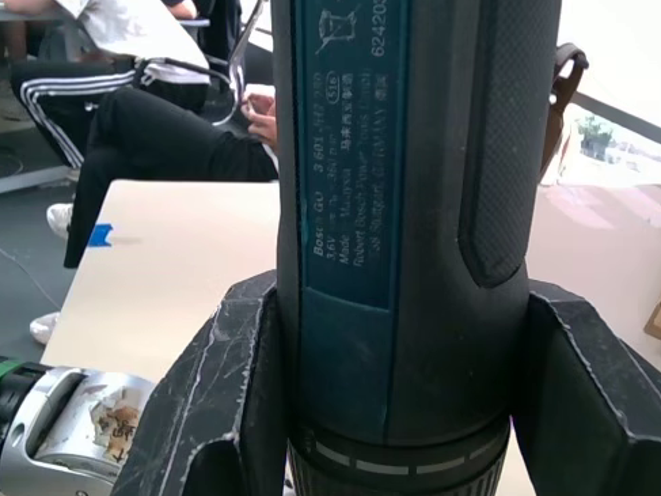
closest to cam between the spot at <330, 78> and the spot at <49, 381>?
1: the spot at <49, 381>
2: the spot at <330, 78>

2

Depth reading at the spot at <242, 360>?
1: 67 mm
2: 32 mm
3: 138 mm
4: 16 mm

1

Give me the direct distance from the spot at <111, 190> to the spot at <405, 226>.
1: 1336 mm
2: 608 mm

2

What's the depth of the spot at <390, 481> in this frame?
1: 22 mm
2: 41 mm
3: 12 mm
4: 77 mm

4

